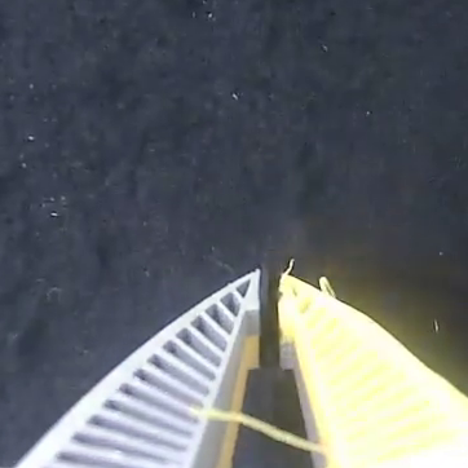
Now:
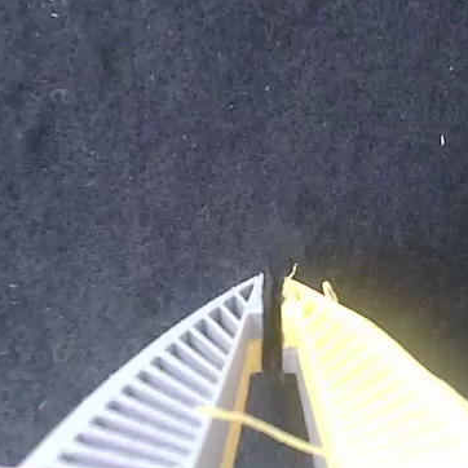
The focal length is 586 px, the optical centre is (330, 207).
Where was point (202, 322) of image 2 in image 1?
on the gripper
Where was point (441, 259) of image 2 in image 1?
hidden
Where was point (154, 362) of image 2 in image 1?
on the gripper
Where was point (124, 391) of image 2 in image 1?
on the gripper
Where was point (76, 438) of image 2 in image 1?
on the gripper
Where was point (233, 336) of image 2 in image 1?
on the gripper
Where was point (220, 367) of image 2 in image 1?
on the gripper
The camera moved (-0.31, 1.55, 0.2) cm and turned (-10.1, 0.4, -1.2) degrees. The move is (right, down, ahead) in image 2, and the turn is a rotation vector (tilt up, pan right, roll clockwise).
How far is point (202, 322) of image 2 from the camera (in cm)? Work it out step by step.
In image 1: it moves with the camera, so can't triangulate
Estimated depth ≈ 10.8 cm
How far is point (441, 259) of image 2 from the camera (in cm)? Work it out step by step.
In image 1: hidden, so can't triangulate
Estimated depth ≈ 13.1 cm
